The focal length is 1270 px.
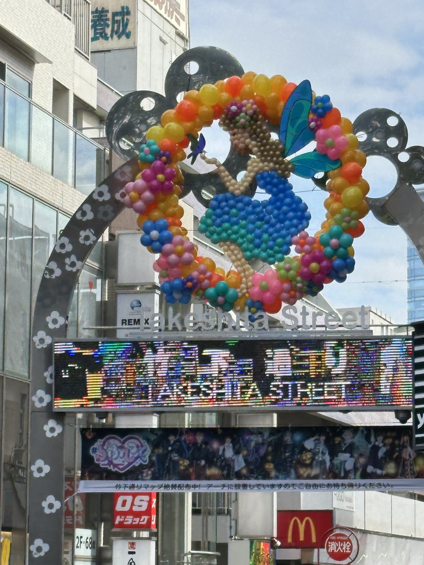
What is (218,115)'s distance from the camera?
17.8 metres

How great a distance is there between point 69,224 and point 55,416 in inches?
106

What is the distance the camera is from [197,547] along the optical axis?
37.4 m

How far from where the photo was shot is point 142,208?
57.7ft

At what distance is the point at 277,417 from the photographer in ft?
134

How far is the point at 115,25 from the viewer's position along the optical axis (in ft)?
138

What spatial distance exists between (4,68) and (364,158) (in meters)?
12.1

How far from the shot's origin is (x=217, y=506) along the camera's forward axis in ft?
126

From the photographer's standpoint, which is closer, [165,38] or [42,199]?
[42,199]

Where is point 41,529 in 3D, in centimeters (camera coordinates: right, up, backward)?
(-225, -325, -1678)

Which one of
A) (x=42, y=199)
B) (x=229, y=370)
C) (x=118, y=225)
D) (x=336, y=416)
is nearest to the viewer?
(x=229, y=370)

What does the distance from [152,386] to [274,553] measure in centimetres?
2422

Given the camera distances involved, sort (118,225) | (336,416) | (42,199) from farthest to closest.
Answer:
(336,416), (118,225), (42,199)

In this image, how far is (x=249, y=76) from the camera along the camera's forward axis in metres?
17.7

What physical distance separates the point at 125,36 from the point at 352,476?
27380 mm

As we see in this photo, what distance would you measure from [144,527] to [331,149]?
51.2ft

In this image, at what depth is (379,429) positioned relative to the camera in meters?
17.2

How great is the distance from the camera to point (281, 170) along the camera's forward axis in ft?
58.5

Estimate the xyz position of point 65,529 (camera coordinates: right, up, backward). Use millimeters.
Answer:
(-3355, -5672, -29188)

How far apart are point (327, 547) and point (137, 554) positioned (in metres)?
6.73

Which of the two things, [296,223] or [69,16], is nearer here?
[296,223]

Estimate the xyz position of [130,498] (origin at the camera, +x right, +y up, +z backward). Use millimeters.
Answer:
(-1995, -5272, -31000)

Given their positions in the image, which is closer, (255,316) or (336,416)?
(255,316)
